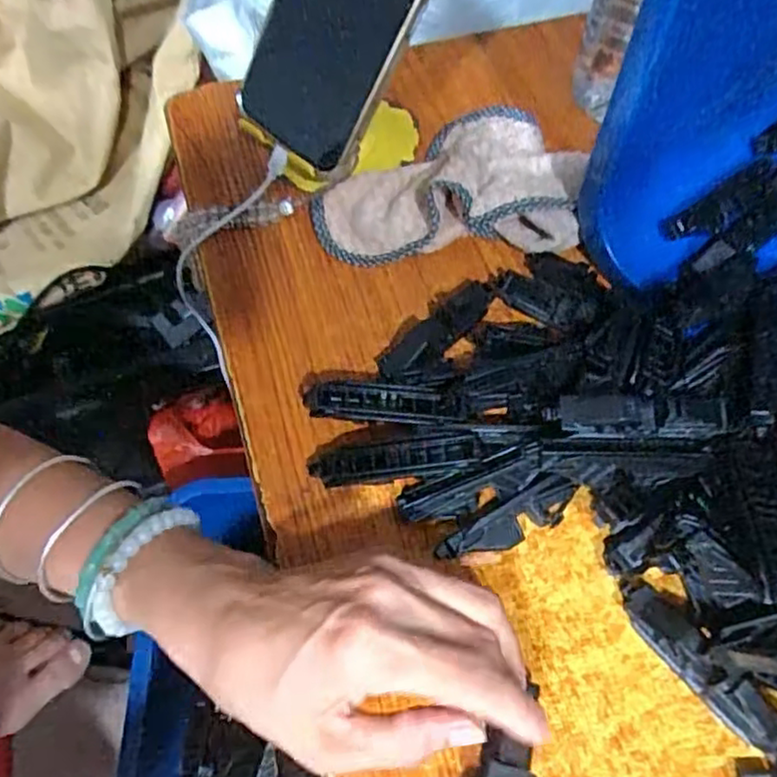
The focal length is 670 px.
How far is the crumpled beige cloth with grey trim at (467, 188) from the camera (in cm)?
39.0
